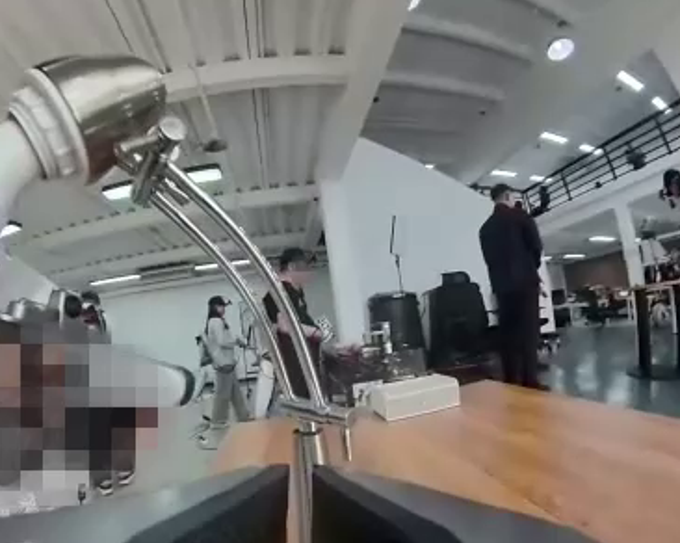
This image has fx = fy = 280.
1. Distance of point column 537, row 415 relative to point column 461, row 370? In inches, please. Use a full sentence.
The actual distance between point column 461, row 370 and point column 537, row 415 is close to 101.3 in.
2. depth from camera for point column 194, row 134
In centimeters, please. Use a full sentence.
From where the picture was taken, point column 194, row 134 is about 232.4 cm away.
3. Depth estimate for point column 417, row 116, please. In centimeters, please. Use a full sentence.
Along the camera's viewing axis, point column 417, row 116 is 664.9 cm out.
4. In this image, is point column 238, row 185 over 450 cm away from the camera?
No
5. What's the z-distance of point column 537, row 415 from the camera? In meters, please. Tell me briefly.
The depth of point column 537, row 415 is 0.622 m.
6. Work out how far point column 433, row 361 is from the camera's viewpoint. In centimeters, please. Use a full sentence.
In this image, the depth of point column 433, row 361 is roughly 337.3 cm.
